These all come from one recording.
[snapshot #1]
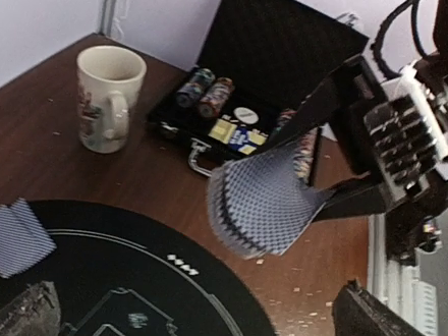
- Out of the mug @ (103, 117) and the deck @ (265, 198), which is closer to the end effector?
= deck
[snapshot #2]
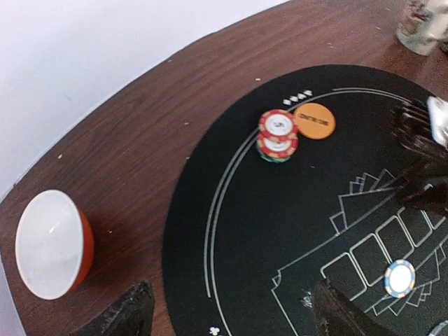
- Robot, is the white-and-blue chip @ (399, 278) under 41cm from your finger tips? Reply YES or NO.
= YES.
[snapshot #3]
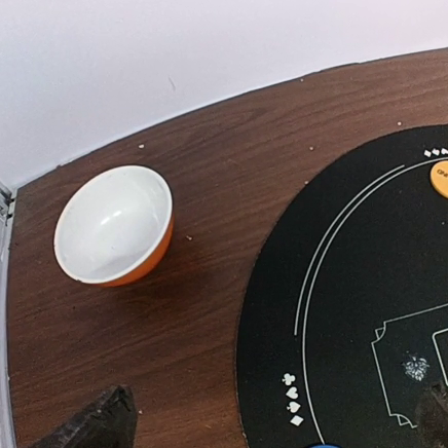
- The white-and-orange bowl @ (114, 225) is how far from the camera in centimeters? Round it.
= 31
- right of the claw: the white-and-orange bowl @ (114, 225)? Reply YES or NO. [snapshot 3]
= NO.
